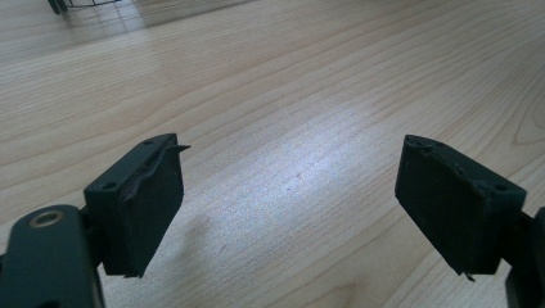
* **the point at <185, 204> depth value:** 129 millimetres
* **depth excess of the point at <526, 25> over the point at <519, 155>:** 79 millimetres
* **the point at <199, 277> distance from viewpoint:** 114 millimetres
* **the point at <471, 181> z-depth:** 70 millimetres
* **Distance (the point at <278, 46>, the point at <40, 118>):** 144 millimetres
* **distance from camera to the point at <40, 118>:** 143 millimetres
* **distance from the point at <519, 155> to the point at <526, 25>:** 160 millimetres
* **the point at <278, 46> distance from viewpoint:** 192 millimetres
